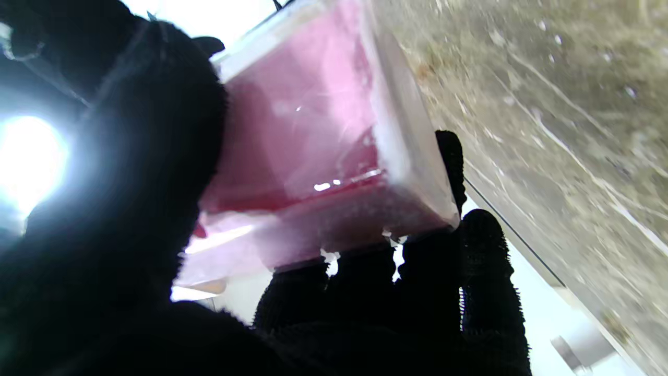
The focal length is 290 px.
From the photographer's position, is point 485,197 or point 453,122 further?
point 485,197

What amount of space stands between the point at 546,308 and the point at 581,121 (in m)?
0.415

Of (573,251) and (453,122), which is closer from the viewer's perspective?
(573,251)

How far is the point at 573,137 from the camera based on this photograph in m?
0.199

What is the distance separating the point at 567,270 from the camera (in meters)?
0.368

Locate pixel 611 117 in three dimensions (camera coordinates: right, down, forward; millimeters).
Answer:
(157, -43, 161)

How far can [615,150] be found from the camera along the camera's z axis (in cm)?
17.3

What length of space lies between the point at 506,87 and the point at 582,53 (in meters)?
0.080

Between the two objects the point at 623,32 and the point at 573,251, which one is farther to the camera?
the point at 573,251

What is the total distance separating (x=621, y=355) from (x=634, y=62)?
0.495m

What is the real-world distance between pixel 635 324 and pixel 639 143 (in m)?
0.263

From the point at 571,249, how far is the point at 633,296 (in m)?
0.065

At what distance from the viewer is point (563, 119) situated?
0.643 feet

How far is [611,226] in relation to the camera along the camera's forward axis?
225mm

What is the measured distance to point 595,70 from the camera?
15.1 cm

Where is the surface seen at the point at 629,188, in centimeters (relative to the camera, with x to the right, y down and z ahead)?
(19.0, -0.2, 18.3)

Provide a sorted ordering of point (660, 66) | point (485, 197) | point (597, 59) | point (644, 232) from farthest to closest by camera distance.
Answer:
point (485, 197) → point (644, 232) → point (597, 59) → point (660, 66)

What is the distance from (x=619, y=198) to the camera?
0.645ft

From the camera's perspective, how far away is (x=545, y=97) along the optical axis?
198 millimetres

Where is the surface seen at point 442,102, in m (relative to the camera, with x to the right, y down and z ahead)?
(0.136, -0.117, 0.369)

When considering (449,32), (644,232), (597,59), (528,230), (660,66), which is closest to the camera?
(660,66)

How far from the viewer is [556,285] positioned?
46.4cm

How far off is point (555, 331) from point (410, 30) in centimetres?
50.2
